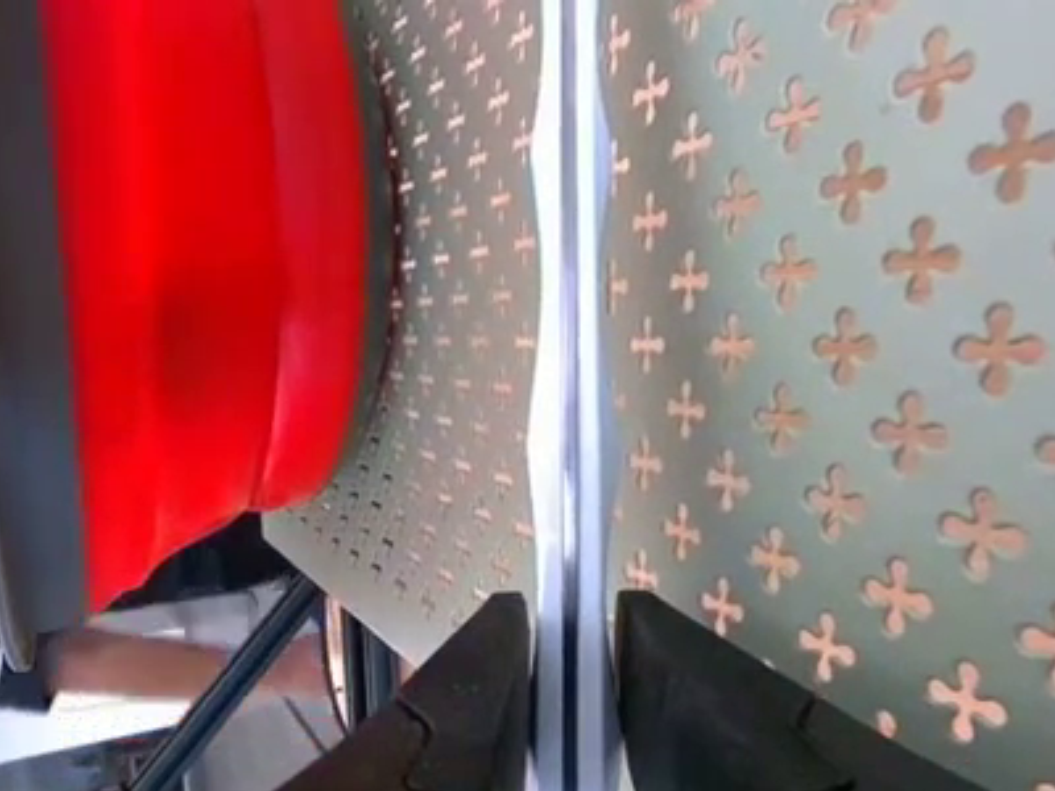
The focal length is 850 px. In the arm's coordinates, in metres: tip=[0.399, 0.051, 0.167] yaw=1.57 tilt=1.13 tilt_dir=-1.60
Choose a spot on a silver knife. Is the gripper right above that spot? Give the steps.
Silver knife: pixel (557, 657)
Going straight down, the gripper lands at: (671, 598)
Gap right in the image ≈ 0.006 m (measured parallel to the ground, though from here the point appears left of the landing spot)
Gap up in the image ≈ 0.000 m
Image right, in the arm's axes = (cos(yaw), sin(yaw)) = (cos(1.57), sin(1.57)) = (0.001, 1.000)
Image up, in the arm's axes = (-sin(yaw), cos(yaw)) = (-1.000, 0.001)
Move = gap right * image right + gap up * image up = 0.006 * (0.001, 1.000) + 0.000 * (-1.000, 0.001) = (0.000, 0.006) m
Goal = tip + move = (0.399, 0.051) + (0.000, 0.006) = (0.399, 0.057) m
Distance to move = sqrt(0.000^2 + 0.006^2) = 0.006 m
Lined up (within 0.02 m)? 0.006 < 0.02, so yes
